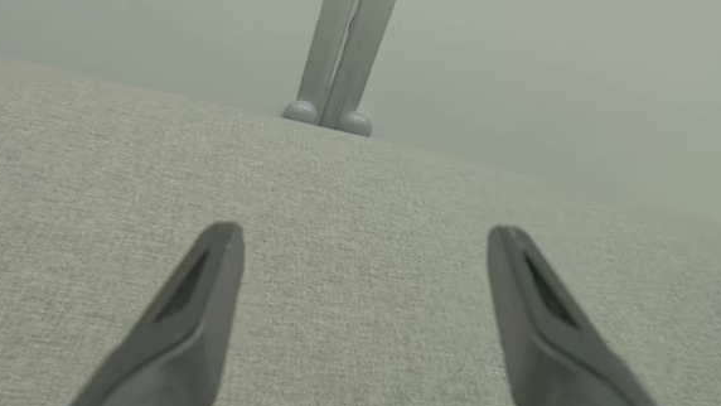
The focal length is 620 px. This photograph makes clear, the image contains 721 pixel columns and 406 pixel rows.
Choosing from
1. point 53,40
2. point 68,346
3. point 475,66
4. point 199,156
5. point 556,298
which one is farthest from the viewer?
point 475,66

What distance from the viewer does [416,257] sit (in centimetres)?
28.1

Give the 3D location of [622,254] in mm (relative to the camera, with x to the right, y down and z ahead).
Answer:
(148, 29, 353)

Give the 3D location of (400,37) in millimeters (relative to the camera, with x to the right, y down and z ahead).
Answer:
(44, -182, 681)

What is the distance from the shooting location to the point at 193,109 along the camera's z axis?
13.96 inches

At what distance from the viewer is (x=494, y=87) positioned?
28.81 inches

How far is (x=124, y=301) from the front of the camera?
20.9 cm

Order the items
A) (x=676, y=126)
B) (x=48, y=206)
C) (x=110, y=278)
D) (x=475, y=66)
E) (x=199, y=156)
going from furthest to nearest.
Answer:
(x=676, y=126), (x=475, y=66), (x=199, y=156), (x=48, y=206), (x=110, y=278)

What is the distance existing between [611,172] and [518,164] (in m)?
0.135

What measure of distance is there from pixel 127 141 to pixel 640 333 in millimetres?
258

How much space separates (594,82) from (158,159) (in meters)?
0.605

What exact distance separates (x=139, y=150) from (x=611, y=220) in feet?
0.937

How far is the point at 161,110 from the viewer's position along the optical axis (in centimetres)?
34.0

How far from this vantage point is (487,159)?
31.07 inches

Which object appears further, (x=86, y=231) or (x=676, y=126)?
(x=676, y=126)

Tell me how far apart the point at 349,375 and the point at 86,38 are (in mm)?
549

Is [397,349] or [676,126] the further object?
[676,126]

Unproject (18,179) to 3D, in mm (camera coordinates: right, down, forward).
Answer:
(-138, -10, 245)

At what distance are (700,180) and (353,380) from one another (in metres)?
0.807

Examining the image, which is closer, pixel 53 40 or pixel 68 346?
pixel 68 346

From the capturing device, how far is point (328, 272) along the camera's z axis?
0.834 ft

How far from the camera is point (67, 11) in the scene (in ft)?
1.995

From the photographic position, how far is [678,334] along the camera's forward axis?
0.976 ft
